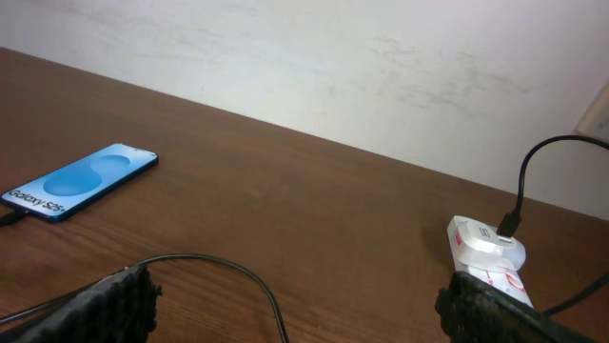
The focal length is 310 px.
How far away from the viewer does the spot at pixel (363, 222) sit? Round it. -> Around 16in.
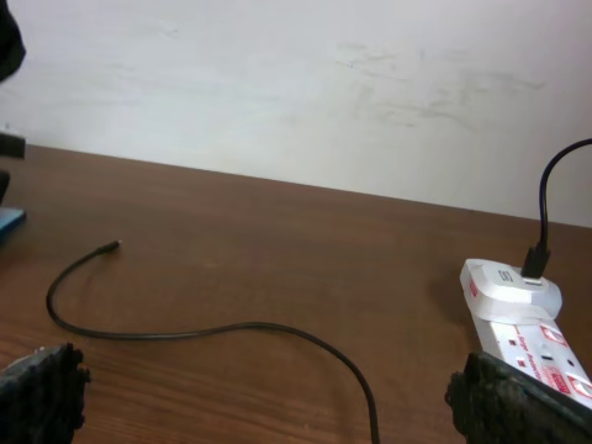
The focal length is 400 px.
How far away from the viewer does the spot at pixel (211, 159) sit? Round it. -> Around 25in.
